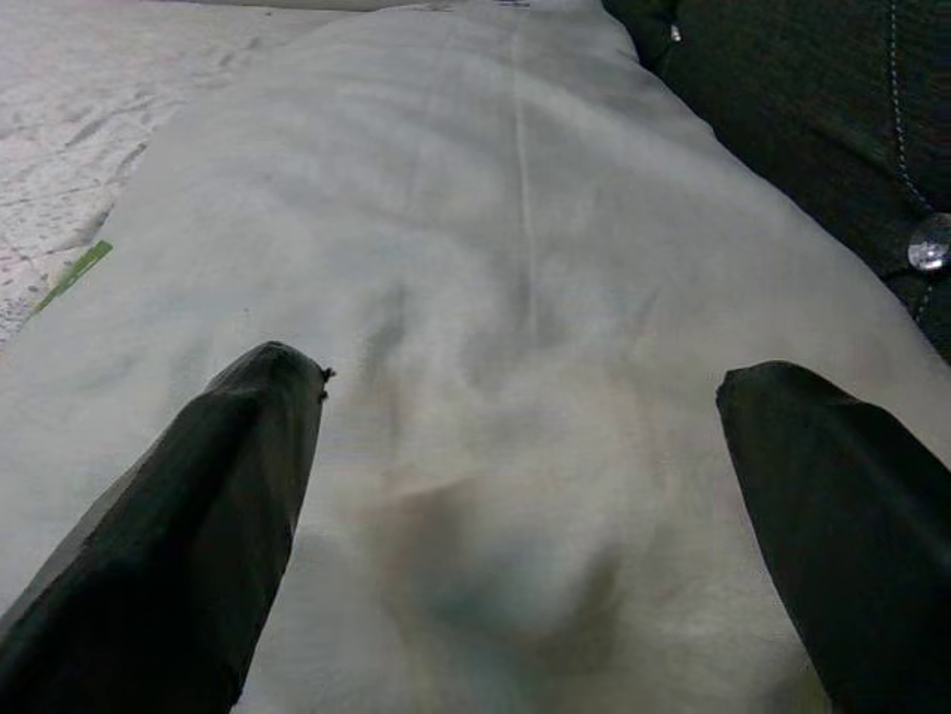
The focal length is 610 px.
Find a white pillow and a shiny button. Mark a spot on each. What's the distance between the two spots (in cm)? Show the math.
White pillow: at (456, 201), depth ≈ 18.2 cm
Shiny button: at (929, 249), depth ≈ 19.3 cm
Difference in the image plane ≈ 15.1 cm
Depth difference = 19.3 - 18.2 = 1.1 cm
Distance = sqrt(difference in the image plane^2 + depth difference^2) = sqrt(15.1^2 + 1.1^2) = 15.1 cm
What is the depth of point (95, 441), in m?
0.150
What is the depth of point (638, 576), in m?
0.105
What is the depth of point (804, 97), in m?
0.250
